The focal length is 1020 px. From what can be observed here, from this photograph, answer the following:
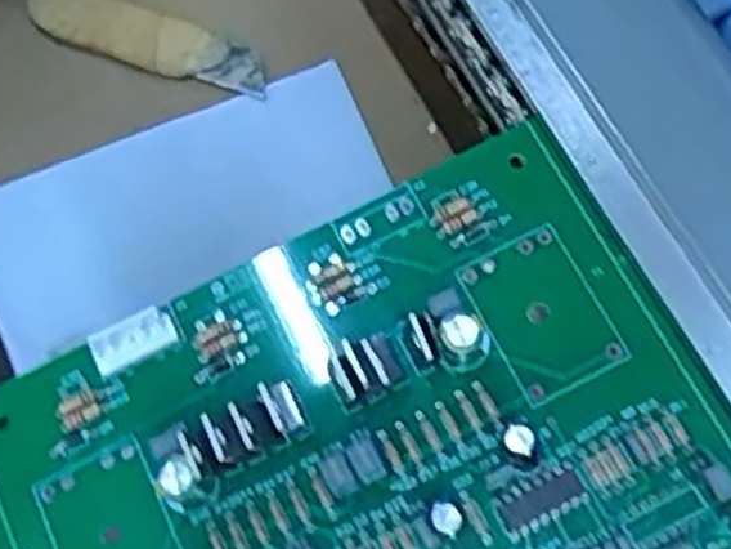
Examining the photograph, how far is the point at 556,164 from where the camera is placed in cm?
24.7

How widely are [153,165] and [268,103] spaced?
4.7 cm

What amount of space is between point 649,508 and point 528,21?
0.383 feet

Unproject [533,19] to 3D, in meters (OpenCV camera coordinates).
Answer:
(0.042, -0.063, 0.250)

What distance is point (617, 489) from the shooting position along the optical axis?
228mm

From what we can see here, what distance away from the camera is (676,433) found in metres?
0.23

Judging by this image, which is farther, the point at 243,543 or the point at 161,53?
the point at 161,53

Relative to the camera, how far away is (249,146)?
364 mm

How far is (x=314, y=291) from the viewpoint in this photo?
0.24 metres

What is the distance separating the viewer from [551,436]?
0.761 ft

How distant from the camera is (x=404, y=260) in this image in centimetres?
24.4

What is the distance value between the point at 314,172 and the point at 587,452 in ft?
0.56

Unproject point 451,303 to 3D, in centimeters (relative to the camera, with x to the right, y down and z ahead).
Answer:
(1.9, 0.6, 23.0)

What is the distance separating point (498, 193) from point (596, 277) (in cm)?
3.0

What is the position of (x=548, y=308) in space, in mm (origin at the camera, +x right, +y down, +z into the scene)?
(42, 7, 239)

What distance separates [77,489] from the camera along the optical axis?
0.23 m

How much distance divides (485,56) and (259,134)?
4.97 inches

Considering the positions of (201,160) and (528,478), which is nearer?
(528,478)

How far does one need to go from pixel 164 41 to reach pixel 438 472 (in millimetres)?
205

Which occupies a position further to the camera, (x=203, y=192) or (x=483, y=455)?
(x=203, y=192)

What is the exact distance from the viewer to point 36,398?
0.782 ft
